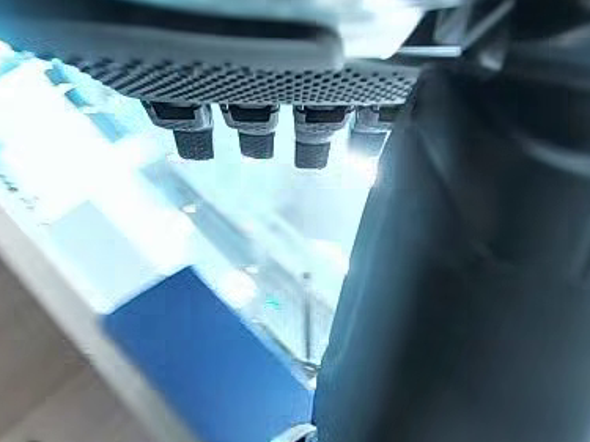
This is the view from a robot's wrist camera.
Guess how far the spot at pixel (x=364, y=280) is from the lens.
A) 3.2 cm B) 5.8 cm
B

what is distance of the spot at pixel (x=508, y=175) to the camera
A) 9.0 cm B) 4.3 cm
B

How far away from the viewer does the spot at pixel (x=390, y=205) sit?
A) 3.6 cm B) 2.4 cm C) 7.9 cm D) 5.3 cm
D

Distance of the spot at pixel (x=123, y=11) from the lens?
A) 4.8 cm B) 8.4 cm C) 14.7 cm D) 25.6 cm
A

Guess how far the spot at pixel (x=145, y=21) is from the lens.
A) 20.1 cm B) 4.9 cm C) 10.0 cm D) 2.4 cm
B

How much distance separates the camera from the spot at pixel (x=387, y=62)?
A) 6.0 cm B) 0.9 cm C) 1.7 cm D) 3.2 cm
A

